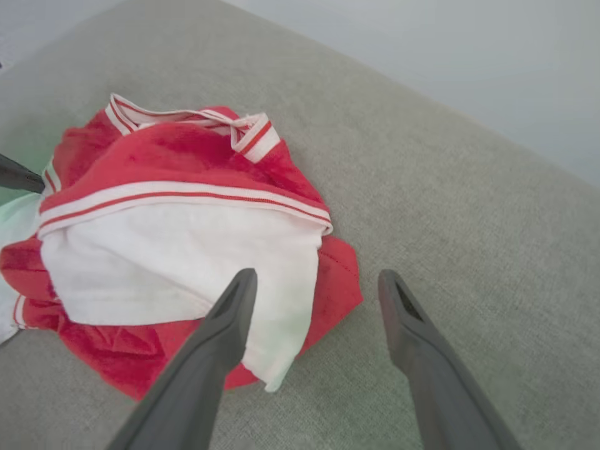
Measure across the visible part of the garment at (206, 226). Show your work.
Actual size ≈ 18.8 cm
Endpoints: (112, 383), (269, 123)
Apparent size = √((269 - 112)² + (383 - 123)²) = 304 px
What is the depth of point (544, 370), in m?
0.172
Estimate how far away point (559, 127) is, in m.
0.397
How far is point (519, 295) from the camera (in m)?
0.193
